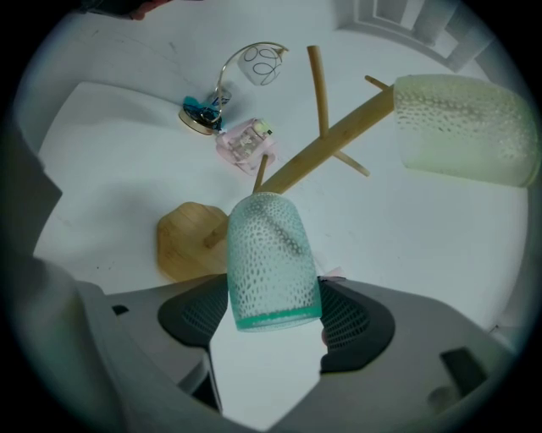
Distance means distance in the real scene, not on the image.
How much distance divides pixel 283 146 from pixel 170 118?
409 mm

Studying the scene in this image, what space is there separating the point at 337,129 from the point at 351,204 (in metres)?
0.412

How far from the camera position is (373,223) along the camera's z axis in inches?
15.72

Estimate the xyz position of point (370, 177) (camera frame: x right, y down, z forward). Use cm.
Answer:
(35.1, -12.5, 37.6)

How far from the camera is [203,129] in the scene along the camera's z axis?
37.1cm

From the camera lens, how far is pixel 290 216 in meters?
0.096

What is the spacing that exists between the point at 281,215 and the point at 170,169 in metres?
0.254

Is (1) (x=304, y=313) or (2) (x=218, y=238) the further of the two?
(2) (x=218, y=238)

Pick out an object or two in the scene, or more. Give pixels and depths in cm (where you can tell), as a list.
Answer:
- cream cup [461, 127]
- teal dotted cup [271, 254]: 7.7 cm

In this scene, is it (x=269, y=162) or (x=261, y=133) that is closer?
(x=261, y=133)

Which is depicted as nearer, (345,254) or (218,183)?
(218,183)

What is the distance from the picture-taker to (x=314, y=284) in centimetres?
7.6

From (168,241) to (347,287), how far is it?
0.195 meters

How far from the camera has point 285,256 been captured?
7.7 cm

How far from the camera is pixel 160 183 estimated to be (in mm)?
178

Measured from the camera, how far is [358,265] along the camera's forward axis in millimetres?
447

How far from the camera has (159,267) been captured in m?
0.118

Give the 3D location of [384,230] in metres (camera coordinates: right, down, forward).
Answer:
(0.426, 0.068, 0.387)
